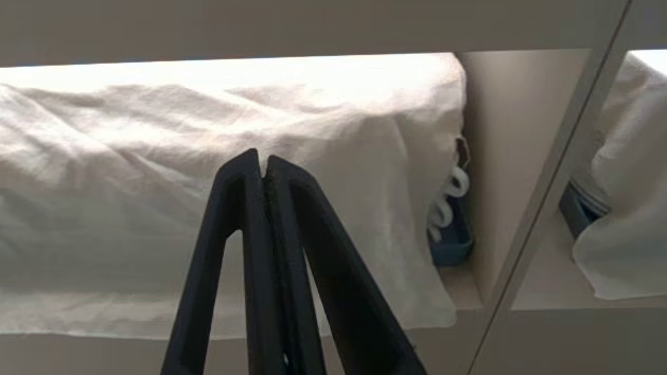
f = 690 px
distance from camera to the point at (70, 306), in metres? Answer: ~0.858 m
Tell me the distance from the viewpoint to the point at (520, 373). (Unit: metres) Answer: ~1.062 m
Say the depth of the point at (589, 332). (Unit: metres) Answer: ~0.999 m
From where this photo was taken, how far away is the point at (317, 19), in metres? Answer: ~0.583 m
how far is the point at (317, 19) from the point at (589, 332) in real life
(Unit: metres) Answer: ~0.639 m
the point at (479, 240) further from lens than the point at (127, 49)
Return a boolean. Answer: True
